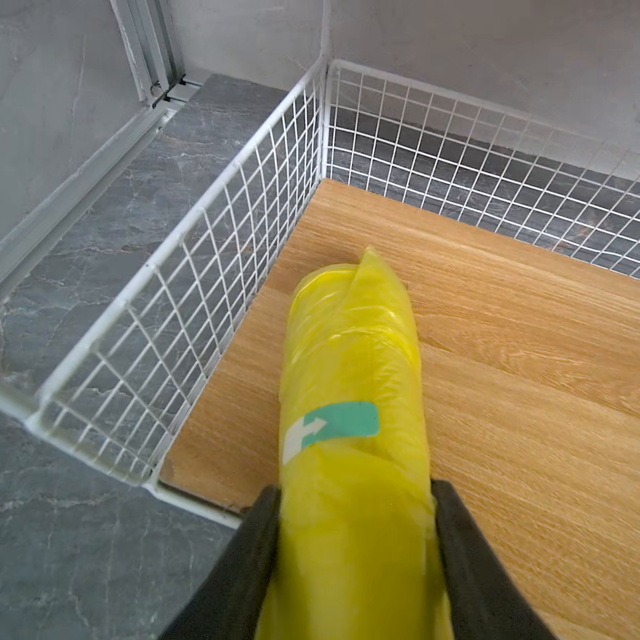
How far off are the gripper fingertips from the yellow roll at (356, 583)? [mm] 29
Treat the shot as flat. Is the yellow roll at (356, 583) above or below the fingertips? below
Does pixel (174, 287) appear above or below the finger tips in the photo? above
